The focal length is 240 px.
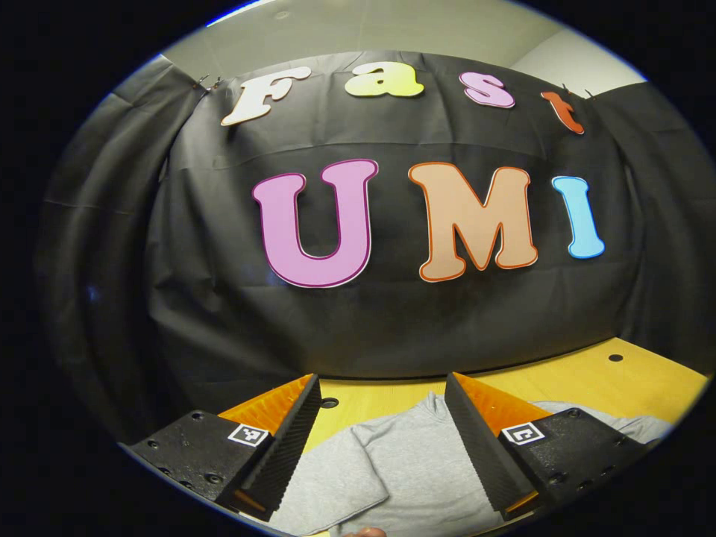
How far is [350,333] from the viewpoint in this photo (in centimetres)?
55.0

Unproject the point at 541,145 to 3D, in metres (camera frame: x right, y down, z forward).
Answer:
(0.536, -0.433, 0.463)

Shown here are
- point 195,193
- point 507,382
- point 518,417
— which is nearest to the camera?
point 518,417

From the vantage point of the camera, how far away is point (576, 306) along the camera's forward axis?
0.446 m

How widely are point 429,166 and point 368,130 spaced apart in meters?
0.190

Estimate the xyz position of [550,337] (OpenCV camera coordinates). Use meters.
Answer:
(0.515, 0.215, 0.466)

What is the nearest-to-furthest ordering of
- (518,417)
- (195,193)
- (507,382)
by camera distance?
(518,417) → (507,382) → (195,193)

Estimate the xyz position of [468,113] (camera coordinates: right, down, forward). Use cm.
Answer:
(29.1, -49.6, 47.8)

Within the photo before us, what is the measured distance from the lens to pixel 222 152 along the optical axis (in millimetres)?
546

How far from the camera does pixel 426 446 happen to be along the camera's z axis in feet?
0.937

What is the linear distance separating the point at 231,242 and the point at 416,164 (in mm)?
506

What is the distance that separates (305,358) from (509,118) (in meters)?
0.985

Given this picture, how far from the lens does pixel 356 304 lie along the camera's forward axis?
0.537 m

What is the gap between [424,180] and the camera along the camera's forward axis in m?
0.498

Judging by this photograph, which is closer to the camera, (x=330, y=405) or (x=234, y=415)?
(x=234, y=415)

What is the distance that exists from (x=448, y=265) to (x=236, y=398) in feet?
2.377

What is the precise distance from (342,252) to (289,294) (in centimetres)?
17.2

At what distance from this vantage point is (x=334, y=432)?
367mm

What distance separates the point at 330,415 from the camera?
1.404ft

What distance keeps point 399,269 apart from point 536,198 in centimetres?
43.8

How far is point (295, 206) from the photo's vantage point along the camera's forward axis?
530 millimetres

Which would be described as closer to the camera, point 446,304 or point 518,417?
point 518,417
